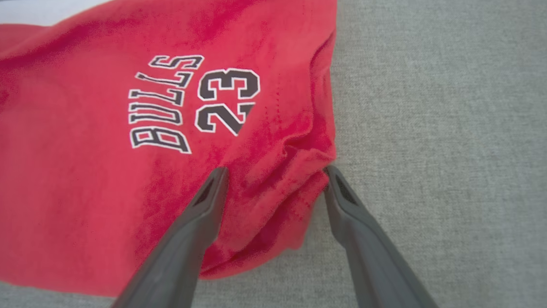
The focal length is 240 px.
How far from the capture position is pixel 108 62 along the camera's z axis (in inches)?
5.22

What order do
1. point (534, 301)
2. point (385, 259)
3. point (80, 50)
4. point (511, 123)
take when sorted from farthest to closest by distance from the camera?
point (80, 50)
point (511, 123)
point (534, 301)
point (385, 259)

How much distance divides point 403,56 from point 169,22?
0.131 metres

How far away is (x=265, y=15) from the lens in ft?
0.433

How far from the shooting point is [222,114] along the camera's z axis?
12.2cm

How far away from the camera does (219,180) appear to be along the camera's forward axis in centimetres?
9.5

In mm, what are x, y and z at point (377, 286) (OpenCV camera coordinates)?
(27, 35, 59)

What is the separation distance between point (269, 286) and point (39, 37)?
0.182 metres

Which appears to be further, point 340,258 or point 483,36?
point 483,36

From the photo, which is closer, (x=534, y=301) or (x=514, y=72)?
(x=534, y=301)

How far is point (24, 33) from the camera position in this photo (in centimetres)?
14.5

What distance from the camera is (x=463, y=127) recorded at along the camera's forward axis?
113mm

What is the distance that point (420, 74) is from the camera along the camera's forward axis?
12.4 centimetres

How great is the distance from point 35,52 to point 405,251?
220 millimetres

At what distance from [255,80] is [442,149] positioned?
0.325ft

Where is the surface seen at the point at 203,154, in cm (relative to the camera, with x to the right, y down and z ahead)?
(-3.3, 0.0, 11.3)

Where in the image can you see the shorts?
(93, 178)

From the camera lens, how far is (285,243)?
0.337 ft
